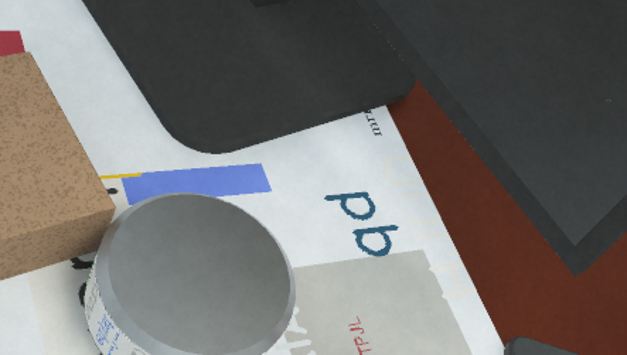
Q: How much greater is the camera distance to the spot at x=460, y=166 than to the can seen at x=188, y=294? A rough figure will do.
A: about 155 mm
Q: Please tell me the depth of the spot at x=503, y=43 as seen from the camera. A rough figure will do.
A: about 394 mm
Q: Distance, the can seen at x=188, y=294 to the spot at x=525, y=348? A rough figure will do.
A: about 178 mm
